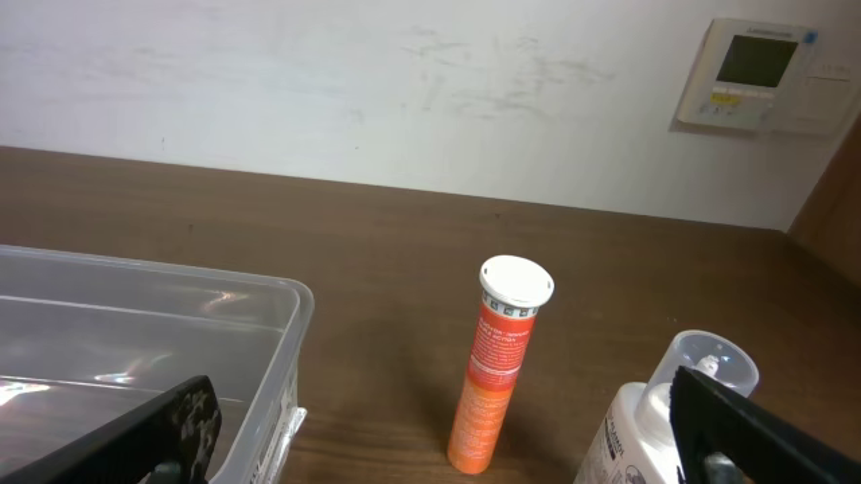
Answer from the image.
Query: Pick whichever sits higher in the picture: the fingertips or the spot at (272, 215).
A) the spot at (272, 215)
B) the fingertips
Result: A
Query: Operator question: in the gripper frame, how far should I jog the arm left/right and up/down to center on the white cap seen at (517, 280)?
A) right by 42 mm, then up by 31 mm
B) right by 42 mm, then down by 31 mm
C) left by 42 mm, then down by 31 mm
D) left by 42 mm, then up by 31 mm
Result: B
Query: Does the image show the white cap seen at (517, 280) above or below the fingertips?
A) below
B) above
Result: B
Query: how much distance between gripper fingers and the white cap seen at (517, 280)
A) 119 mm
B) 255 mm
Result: A
